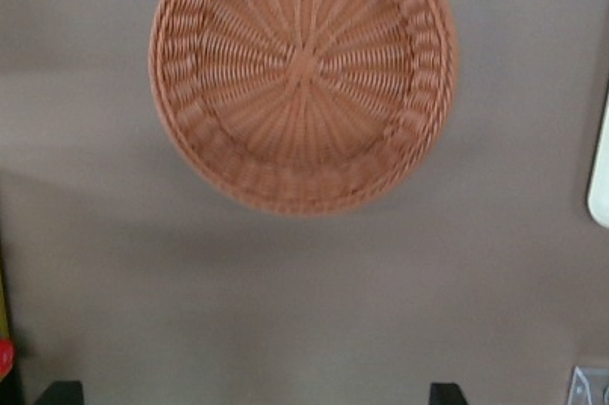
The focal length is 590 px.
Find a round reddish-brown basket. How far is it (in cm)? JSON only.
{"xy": [306, 59], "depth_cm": 59.6}
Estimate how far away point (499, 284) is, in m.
0.68
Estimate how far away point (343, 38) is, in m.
0.59
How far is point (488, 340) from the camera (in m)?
0.71
